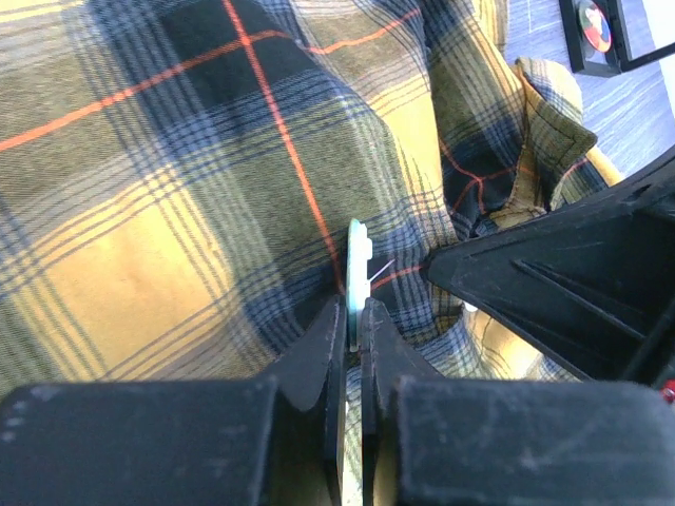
### Tell me how far into the scene the point at column 152, row 28 sits, measured from the camera. (Unit: cm) Answer in JSON.
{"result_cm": 14.2}

### What depth would a depth sensor at the camera report for the point at column 104, row 175 (cm)? Answer in JSON.
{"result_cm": 13.8}

### depth of the point at column 365, row 306
(Unit: cm) Answer in JSON.
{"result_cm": 13.2}

### Could you estimate how far the point at column 121, row 240 is from the camera (cm)? Answer in JSON.
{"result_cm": 14.0}

### distance camera the point at column 70, row 367
(Unit: cm) Answer in JSON.
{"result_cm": 13.6}

### How far from the camera would you say the point at column 561, row 241 is (cm)? Answer in JSON.
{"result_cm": 15.2}

### Compute the norm of the vector from the point at column 561, row 241 to the point at column 104, row 175. (Unit: cm) Answer in JSON.
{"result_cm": 14.8}

